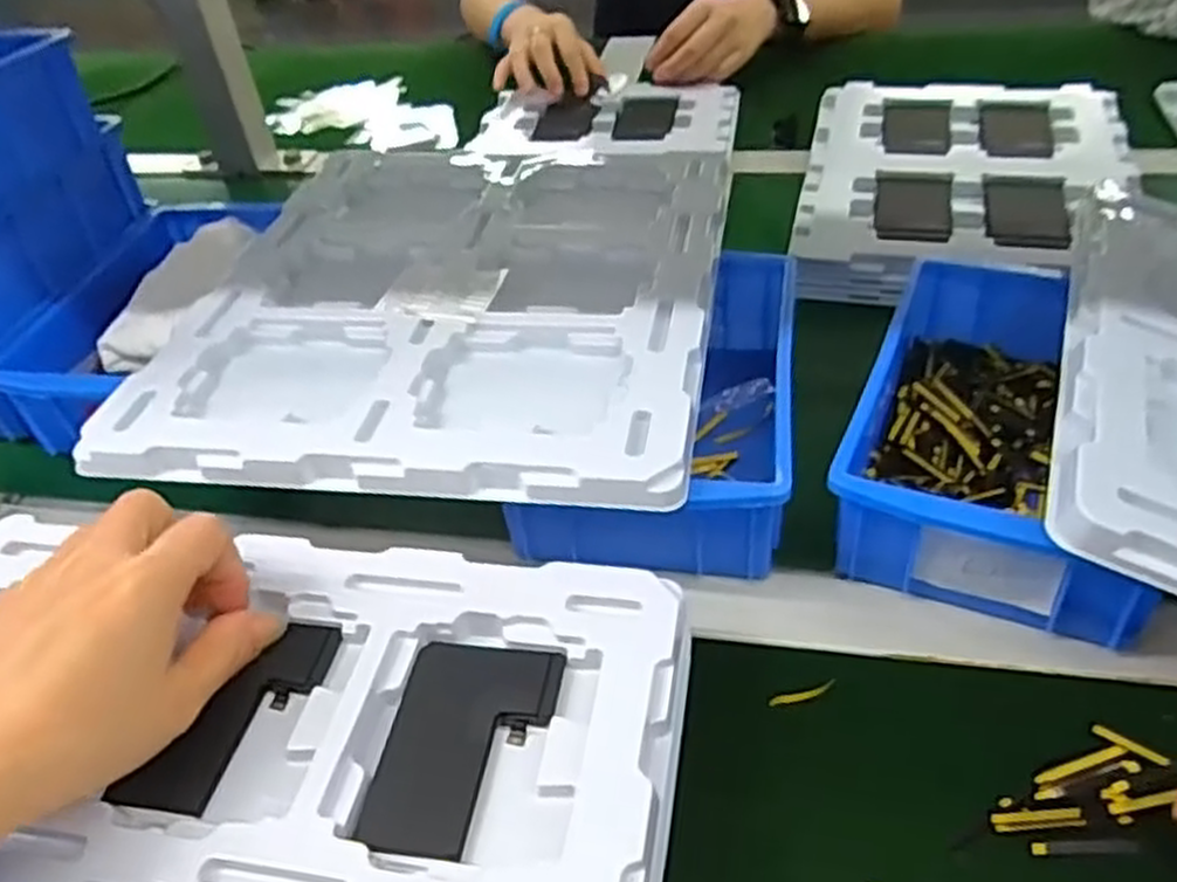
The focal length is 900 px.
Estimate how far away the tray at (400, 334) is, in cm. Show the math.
Edge pixels: (87, 421), (692, 454)
Physical span: about 33.9 cm
Span in the image = sqrt((692 - 87)^2 + (454 - 421)^2) = 606 px
Depth = focal length * physical span / span in the image = 900 * 33.9 / 606 = 50.3 cm
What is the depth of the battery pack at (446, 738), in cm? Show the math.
Edge pixels: (499, 648), (421, 857)
Physical span: about 7.9 cm
Span in the image = sqrt((499 - 421)^2 + (857 - 648)^2) = 223 px
Depth = focal length * physical span / span in the image = 900 * 7.9 / 223 = 31.9 cm
